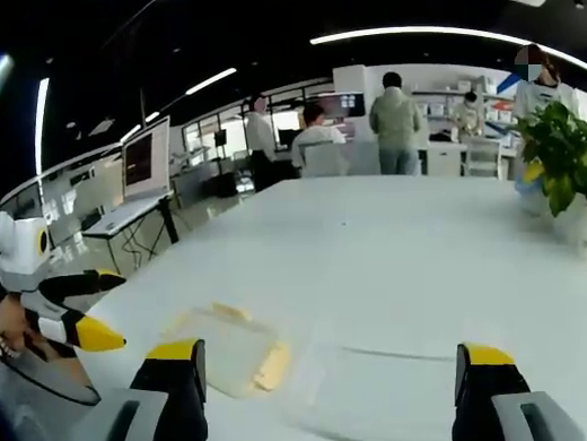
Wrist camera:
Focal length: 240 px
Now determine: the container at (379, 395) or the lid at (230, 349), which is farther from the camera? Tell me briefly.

The lid is further away.

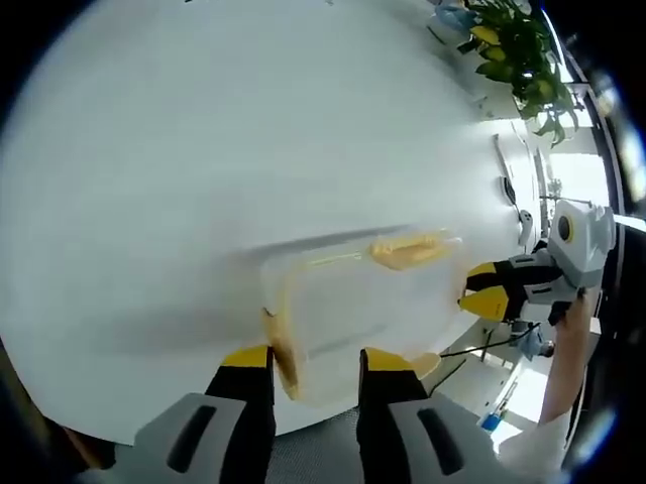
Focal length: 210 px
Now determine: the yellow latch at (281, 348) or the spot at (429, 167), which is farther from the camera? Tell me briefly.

The spot at (429, 167) is further away.

